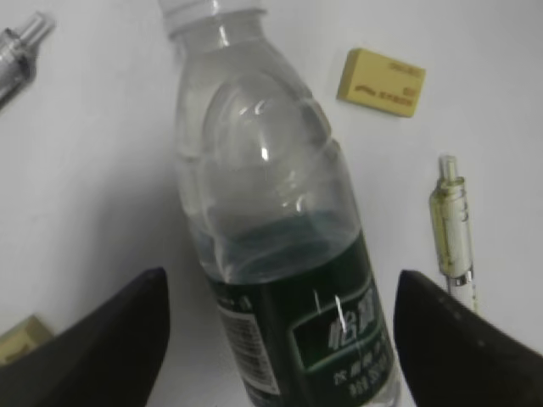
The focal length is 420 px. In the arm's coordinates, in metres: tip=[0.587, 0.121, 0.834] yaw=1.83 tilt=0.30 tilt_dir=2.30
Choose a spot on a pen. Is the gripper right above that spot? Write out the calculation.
Pen: at (451, 230)
Where the gripper would land: (277, 294)
Error right in the picture ~ 0.095 m
Error up in the picture ~ -0.004 m
Picture right, in the arm's axes = (cos(yaw), sin(yaw)) = (cos(1.83), sin(1.83)) = (-0.256, 0.967)
Picture up, in the arm's axes = (-sin(yaw), cos(yaw)) = (-0.967, -0.256)
Move = error right * picture right + error up * picture up = 0.095 * (-0.256, 0.967) + (-0.004) * (-0.967, -0.256) = (-0.020, 0.093) m
Goal = tip + move = (0.587, 0.121) + (-0.020, 0.093) = (0.567, 0.214) m
Distance to move = sqrt((-0.020)**2 + 0.093**2) = 0.095 m
Lined up (within 0.02 m)? 0.095 >= 0.02, so no
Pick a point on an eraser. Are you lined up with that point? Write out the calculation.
Eraser: at (381, 82)
Where the gripper would land: (277, 294)
Error right in the picture ~ 0.054 m
Error up in the picture ~ 0.061 m
Picture right, in the arm's axes = (cos(yaw), sin(yaw)) = (cos(1.83), sin(1.83)) = (-0.256, 0.967)
Picture up, in the arm's axes = (-sin(yaw), cos(yaw)) = (-0.967, -0.256)
Move = error right * picture right + error up * picture up = 0.054 * (-0.256, 0.967) + 0.061 * (-0.967, -0.256) = (-0.073, 0.037) m
Goal = tip + move = (0.587, 0.121) + (-0.073, 0.037) = (0.514, 0.158) m
Distance to move = sqrt((-0.073)**2 + 0.037**2) = 0.082 m
Lined up (within 0.02 m)? 0.082 >= 0.02, so no
